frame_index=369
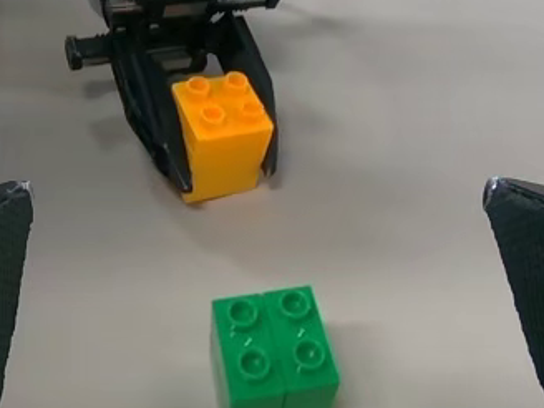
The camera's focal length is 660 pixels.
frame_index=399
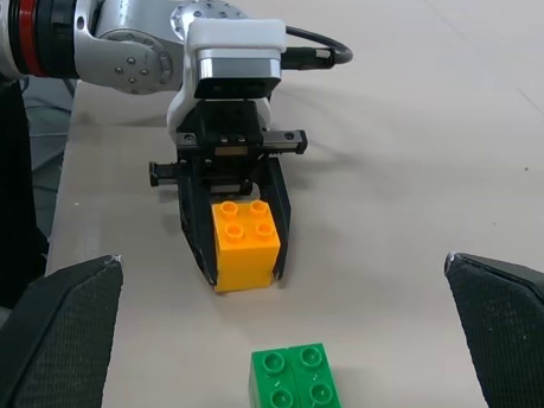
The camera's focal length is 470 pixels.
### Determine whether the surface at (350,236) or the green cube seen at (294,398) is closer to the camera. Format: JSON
{"value": "green cube seen at (294,398)"}

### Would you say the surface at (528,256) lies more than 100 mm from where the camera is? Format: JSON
{"value": true}

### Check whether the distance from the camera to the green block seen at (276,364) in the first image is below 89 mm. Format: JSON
{"value": false}

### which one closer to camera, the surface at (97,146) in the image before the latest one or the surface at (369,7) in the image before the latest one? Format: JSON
{"value": "surface at (97,146) in the image before the latest one"}

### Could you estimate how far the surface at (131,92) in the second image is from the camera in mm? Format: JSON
{"value_mm": 314}

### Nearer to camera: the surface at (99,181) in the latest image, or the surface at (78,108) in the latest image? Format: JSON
{"value": "surface at (99,181) in the latest image"}

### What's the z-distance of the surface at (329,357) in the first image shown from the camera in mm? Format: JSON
{"value_mm": 189}

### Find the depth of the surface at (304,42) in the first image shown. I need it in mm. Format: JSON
{"value_mm": 329}

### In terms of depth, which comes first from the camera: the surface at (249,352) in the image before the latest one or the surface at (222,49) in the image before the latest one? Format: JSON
{"value": "surface at (249,352) in the image before the latest one"}

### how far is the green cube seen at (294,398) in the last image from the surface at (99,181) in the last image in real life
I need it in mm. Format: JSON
{"value_mm": 200}

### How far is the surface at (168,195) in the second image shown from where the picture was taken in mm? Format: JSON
{"value_mm": 301}

